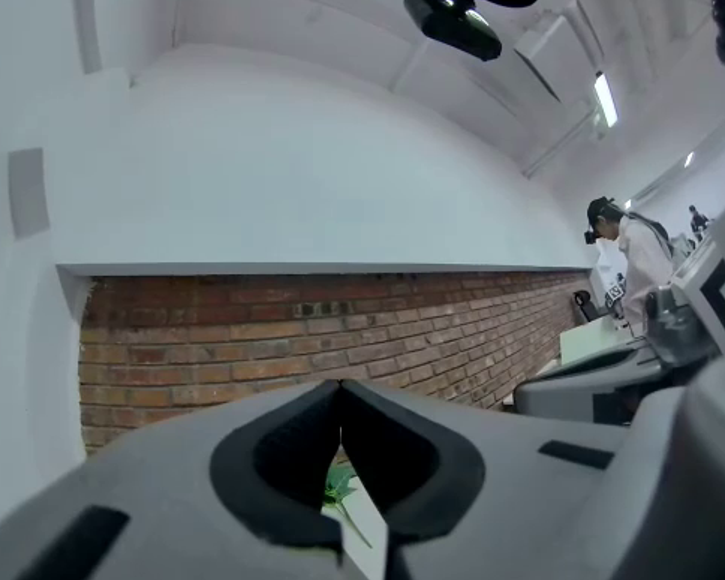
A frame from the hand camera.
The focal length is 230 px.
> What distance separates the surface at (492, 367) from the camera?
It's roughly 1084 mm from the lens.
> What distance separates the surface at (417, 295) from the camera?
It's roughly 1005 mm from the lens.
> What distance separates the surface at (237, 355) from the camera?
It's roughly 597 mm from the lens.
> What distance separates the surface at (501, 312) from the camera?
It's roughly 1290 mm from the lens.
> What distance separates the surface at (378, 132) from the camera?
It's roughly 1135 mm from the lens.
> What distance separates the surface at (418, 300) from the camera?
It's roughly 998 mm from the lens.
